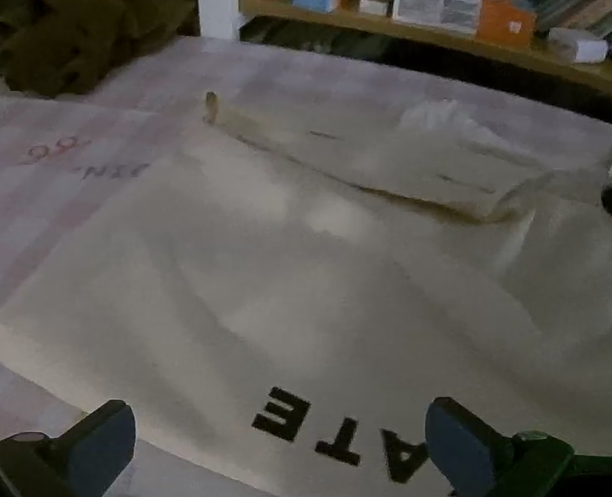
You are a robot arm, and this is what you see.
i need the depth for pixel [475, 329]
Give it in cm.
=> About 27.4 cm.
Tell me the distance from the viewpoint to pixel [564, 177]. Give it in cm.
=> I'd say 36.7 cm.
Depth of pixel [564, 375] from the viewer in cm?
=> It's 25.1 cm away.
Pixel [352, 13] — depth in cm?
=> Pixel [352, 13] sits about 52.4 cm away.
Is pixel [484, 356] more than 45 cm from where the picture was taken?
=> No.
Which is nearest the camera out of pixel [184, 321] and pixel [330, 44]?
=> I'd say pixel [184, 321].
